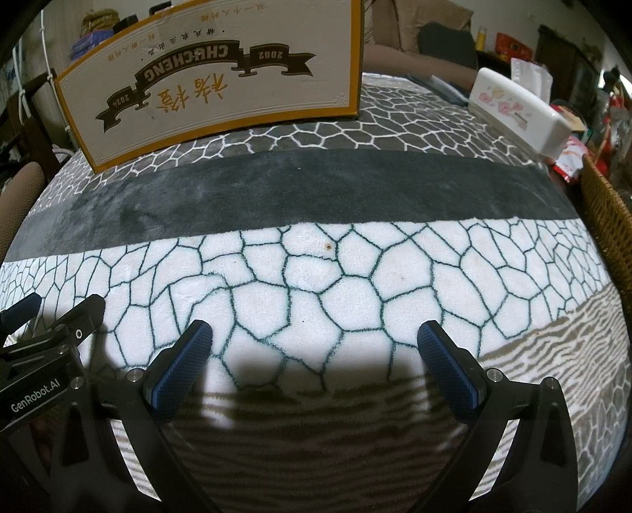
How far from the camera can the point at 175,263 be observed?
0.448 ft

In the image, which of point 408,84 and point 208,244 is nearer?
point 208,244

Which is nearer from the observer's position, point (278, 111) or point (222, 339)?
point (222, 339)

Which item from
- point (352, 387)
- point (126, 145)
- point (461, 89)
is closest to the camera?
point (352, 387)

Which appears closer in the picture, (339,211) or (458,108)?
(339,211)

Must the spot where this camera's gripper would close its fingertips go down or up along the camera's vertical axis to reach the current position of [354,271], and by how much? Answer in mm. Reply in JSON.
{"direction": "up", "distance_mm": 29}

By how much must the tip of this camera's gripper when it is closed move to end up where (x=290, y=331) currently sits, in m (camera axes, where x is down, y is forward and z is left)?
(-0.001, -0.014, 0.013)

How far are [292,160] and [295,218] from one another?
69 mm

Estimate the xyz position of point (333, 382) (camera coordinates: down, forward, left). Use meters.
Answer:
(0.056, 0.102, -0.008)

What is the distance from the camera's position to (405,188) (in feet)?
0.578

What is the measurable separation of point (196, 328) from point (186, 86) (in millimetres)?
224

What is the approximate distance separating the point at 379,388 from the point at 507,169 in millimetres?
285

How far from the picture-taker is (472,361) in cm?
7.2

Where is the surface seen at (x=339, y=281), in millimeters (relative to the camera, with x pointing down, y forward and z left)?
(13, 131, -13)

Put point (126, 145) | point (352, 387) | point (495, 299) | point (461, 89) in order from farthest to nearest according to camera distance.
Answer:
point (461, 89) > point (126, 145) > point (495, 299) > point (352, 387)

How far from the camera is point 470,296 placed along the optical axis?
4.91 inches

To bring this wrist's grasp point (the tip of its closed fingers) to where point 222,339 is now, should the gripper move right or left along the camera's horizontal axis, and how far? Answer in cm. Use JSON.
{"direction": "left", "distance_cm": 4.7}

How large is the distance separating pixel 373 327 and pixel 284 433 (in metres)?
0.067

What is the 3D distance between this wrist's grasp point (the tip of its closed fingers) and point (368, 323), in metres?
0.029

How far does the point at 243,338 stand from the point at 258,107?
221 millimetres

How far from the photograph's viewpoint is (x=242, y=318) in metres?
0.118

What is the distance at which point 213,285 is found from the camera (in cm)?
12.9

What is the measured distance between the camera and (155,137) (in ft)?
0.678

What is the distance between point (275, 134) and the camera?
22.5 centimetres

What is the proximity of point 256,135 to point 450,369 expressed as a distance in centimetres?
25.0

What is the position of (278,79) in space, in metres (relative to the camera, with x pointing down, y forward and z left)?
(-0.175, 0.193, 0.036)

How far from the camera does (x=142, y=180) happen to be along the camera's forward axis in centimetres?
19.0
